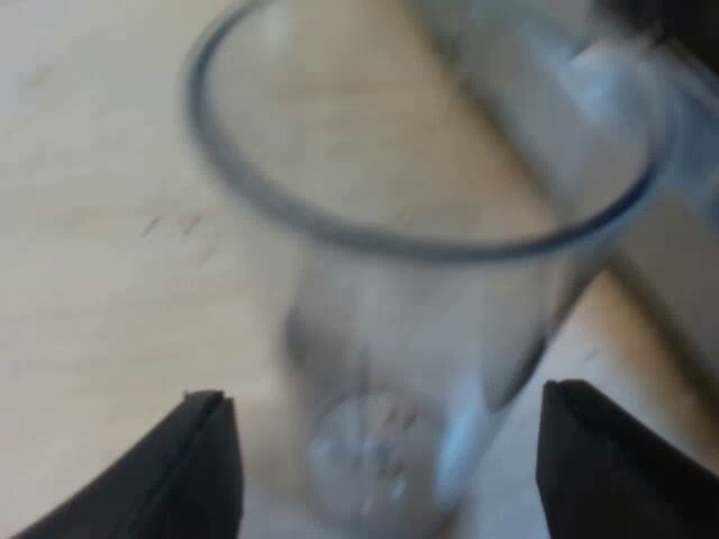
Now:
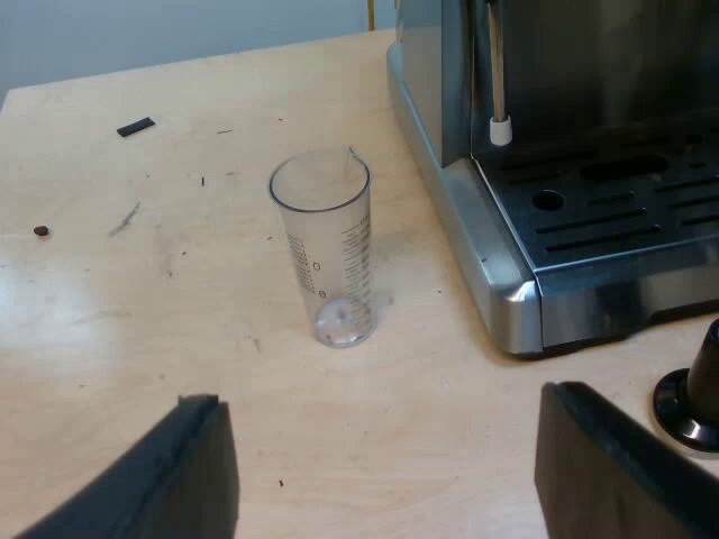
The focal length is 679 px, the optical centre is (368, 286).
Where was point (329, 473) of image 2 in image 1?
out of view
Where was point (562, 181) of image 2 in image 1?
out of view
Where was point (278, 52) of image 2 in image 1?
out of view
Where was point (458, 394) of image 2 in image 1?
out of view
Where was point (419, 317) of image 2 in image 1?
hidden
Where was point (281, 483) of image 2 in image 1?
out of view
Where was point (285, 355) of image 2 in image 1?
out of view
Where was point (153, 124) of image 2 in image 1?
out of view
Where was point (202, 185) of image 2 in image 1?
out of view
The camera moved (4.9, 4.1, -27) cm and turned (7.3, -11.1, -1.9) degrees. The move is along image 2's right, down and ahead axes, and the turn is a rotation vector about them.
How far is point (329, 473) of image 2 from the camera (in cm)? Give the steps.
Match in image 1: out of view, so can't triangulate
Depth: about 35.9 cm
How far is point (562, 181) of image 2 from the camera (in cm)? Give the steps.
Match in image 1: out of view, so can't triangulate
Depth: about 42.0 cm
